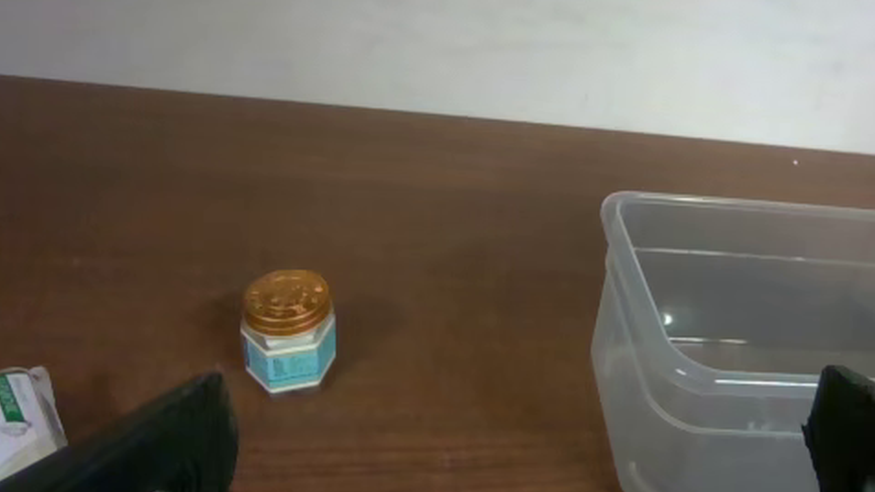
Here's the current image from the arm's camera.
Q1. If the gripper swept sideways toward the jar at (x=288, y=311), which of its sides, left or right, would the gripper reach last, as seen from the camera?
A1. Left

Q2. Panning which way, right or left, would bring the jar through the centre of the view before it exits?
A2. Left

